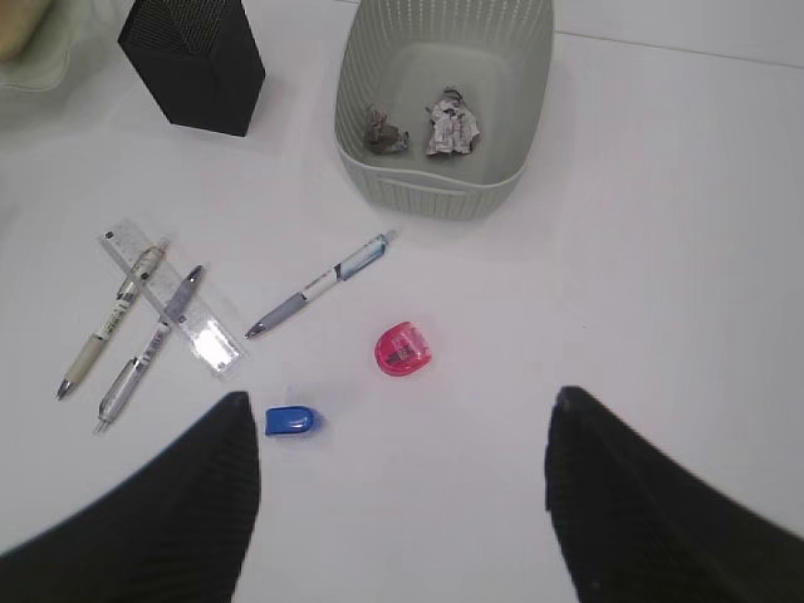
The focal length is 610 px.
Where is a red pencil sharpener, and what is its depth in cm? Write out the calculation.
Pixel: (405, 351)
Edges: (377, 362), (424, 339)
Size in pixels = sqrt((424 - 377)^2 + (362 - 339)^2) = 52 px
Physical size: about 4.1 cm
Depth = focal length * physical size / size in pixels = 610 * 4.1 / 52 = 48.1 cm
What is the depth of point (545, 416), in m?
0.477
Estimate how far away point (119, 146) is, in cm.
56.0
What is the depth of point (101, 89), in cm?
57.9
